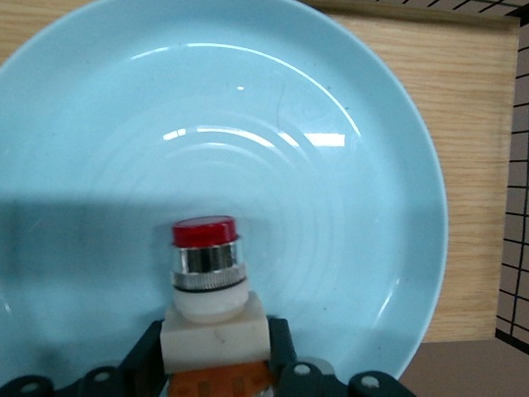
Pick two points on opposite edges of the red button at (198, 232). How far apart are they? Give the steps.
Real size: about 2.2 cm
Opposite edges: (173, 236), (235, 227)
Apparent size = sqrt((235 - 173)^2 + (236 - 227)^2) = 63 px
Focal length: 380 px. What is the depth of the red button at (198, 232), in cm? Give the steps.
Distance = focal length * real size / apparent size = 380 * 2.2 / 63 = 13.3 cm
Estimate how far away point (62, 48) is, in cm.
12.8
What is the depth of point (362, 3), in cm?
16.0
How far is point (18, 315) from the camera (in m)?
0.139
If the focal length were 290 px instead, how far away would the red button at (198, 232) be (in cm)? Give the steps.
Distance = focal length * real size / apparent size = 290 * 2.2 / 63 = 10.1 cm
